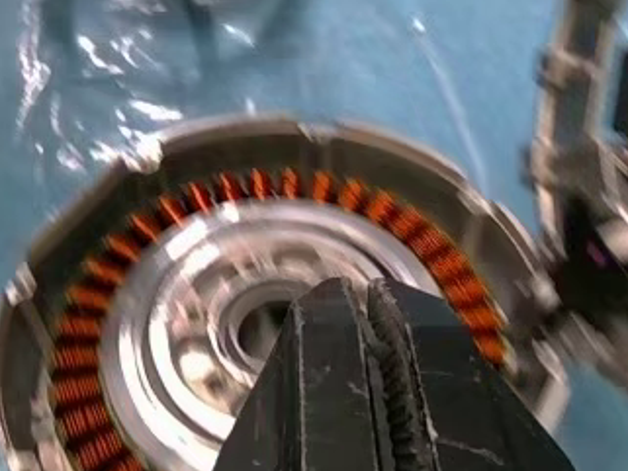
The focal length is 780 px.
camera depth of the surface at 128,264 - 14.4 centimetres
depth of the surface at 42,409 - 12.6 centimetres
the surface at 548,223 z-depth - 13.4 centimetres
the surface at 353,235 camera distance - 14.6 centimetres
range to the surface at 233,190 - 15.4 centimetres
